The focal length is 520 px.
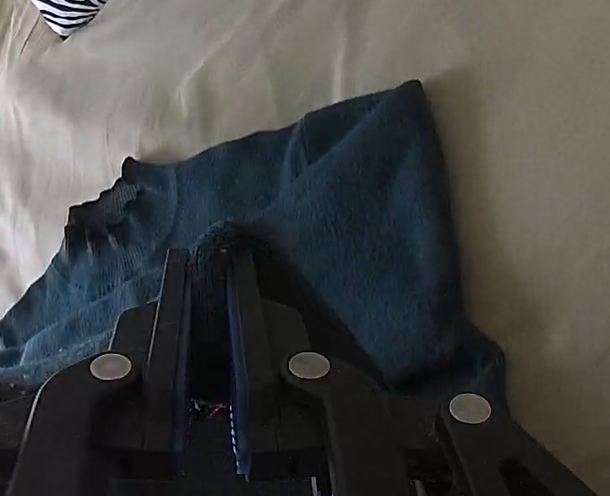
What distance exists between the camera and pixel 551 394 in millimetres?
205

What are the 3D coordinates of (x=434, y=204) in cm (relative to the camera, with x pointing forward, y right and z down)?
(26.0, 6.6, -2.0)

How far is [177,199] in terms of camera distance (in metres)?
0.393

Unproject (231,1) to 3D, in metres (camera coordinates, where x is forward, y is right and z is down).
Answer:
(0.451, -0.065, -0.233)

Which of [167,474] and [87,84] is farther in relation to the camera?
[87,84]

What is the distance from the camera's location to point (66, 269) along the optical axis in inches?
18.11

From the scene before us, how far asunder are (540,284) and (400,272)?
7.2 cm

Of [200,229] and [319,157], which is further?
[200,229]

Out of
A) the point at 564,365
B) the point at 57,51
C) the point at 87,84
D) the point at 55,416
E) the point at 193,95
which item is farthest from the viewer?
the point at 57,51

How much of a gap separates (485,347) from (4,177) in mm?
686

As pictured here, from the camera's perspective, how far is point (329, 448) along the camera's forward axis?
2.79 inches

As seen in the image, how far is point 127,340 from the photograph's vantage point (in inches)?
3.59

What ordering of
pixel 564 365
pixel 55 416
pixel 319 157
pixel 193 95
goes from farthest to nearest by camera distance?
pixel 193 95 > pixel 319 157 > pixel 564 365 > pixel 55 416

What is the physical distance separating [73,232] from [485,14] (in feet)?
1.302

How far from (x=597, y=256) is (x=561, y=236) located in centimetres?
2.1

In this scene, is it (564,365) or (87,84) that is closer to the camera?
(564,365)

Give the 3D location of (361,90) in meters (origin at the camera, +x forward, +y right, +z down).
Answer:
(0.323, 0.038, -0.099)

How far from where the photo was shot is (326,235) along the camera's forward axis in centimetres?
29.8

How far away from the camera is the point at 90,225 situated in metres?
0.450

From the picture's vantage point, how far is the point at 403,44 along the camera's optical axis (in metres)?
0.312

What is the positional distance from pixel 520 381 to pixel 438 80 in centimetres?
17.4

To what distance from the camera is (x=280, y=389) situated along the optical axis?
0.084 m

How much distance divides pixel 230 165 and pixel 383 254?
0.492ft
